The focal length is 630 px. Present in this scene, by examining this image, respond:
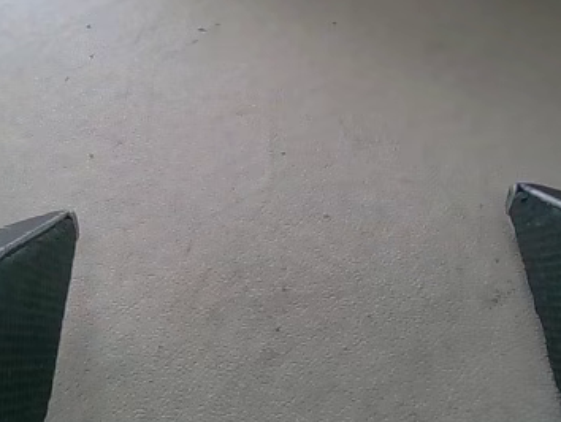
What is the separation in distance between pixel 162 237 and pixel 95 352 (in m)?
0.025

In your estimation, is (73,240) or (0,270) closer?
(0,270)

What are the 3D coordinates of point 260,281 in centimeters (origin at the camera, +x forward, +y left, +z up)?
(11.0, 0.4, -1.2)

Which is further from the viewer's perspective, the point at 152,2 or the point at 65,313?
the point at 152,2

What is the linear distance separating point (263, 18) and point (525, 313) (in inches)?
3.48

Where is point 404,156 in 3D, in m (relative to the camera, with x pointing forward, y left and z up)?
(0.122, -0.024, 0.011)

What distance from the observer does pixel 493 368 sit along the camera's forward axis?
0.099 meters

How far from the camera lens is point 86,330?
0.103 m

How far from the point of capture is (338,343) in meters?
0.102

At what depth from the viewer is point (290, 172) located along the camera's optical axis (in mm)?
122

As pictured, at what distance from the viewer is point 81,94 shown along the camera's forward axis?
5.54 inches

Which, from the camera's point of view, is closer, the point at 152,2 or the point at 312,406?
the point at 312,406

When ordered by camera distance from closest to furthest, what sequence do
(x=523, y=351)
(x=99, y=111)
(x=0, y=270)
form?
(x=0, y=270)
(x=523, y=351)
(x=99, y=111)

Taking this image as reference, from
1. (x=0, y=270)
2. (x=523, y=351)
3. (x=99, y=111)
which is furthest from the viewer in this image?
(x=99, y=111)

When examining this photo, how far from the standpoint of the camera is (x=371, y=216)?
115 mm

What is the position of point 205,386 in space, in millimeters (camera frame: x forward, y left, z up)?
(100, 12, -28)

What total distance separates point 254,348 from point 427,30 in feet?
0.267

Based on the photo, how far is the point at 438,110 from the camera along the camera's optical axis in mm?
128

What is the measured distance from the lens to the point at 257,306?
10.7 cm

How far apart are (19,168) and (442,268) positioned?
0.284ft

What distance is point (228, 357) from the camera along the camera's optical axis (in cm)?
10.3

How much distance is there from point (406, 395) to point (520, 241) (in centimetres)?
3.2

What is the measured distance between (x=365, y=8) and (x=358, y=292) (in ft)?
0.240
